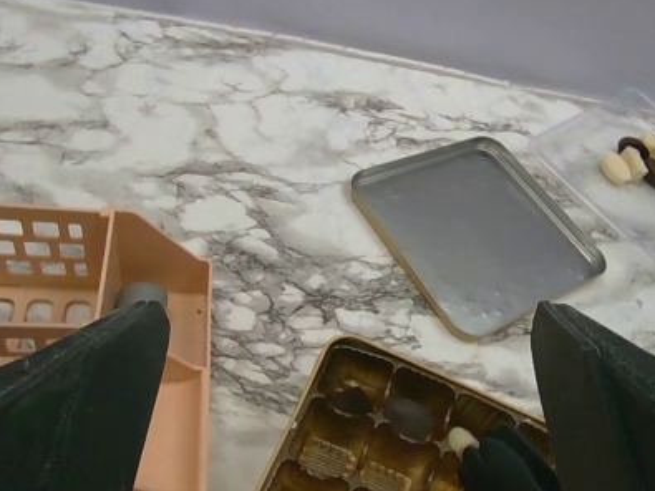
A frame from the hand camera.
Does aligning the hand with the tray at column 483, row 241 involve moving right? Yep
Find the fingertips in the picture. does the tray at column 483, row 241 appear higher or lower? Higher
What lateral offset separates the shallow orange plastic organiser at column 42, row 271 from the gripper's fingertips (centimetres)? Left by 21.5 cm
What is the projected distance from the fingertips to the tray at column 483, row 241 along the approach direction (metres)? About 0.290 m
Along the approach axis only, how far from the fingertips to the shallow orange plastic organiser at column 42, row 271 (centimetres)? About 17.7 cm
